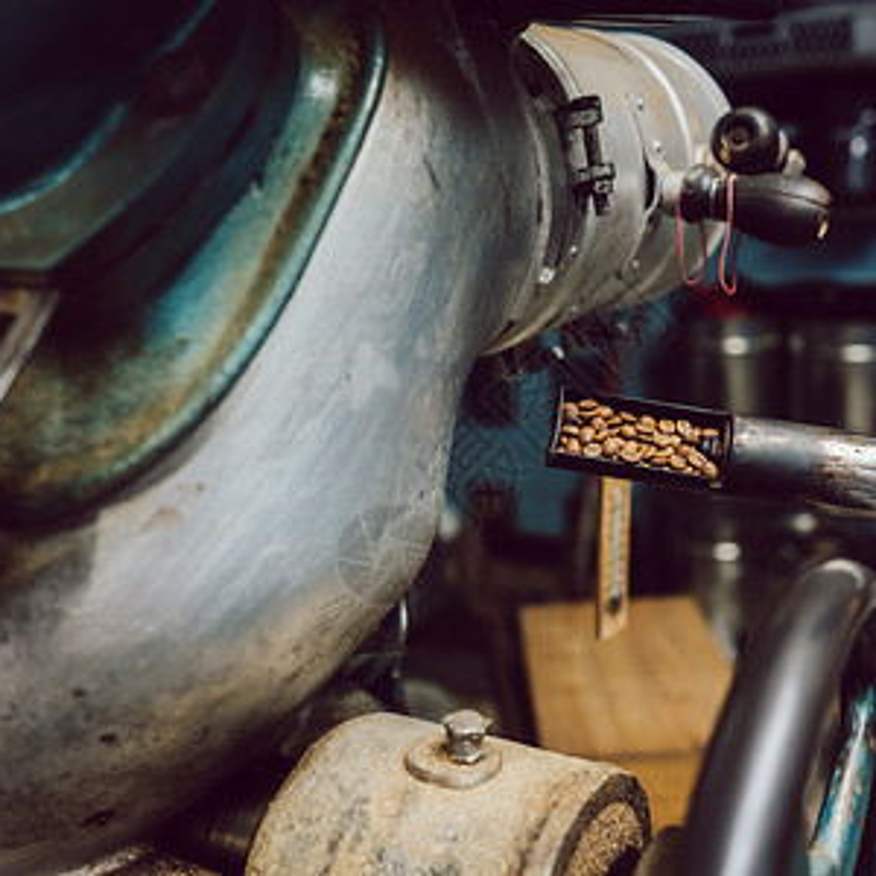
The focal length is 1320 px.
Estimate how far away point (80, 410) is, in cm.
50.5
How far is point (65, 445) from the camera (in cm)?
50.3
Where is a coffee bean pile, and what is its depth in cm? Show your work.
Pixel: (635, 439)
Opposite edges: (562, 421), (716, 465)
Apparent span = sqrt((716 - 562)**2 + (465 - 421)**2) = 160 px
Actual span ~ 7.3 cm
Depth = focal length * actual span / apparent span = 1320 * 7.3 / 160 = 60.2 cm
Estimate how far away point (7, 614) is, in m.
0.500
